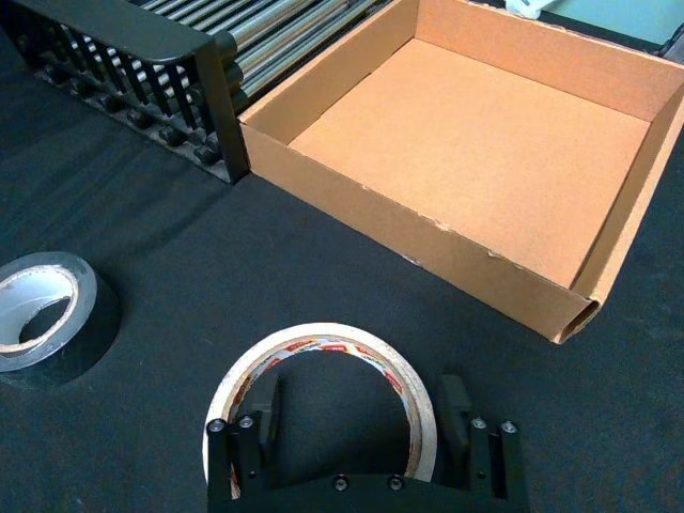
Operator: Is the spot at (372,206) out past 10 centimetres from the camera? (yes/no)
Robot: Yes
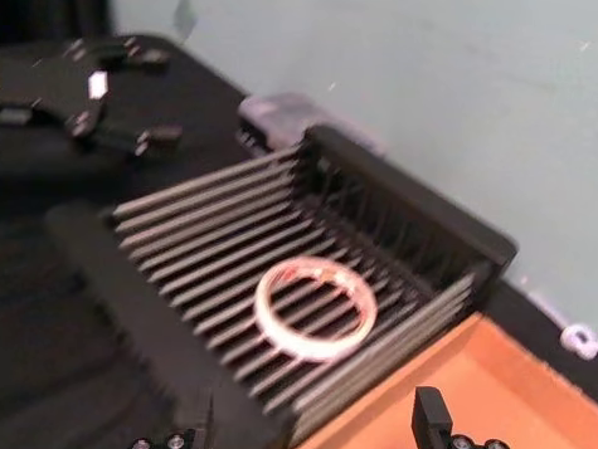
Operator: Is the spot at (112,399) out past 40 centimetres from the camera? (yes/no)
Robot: No
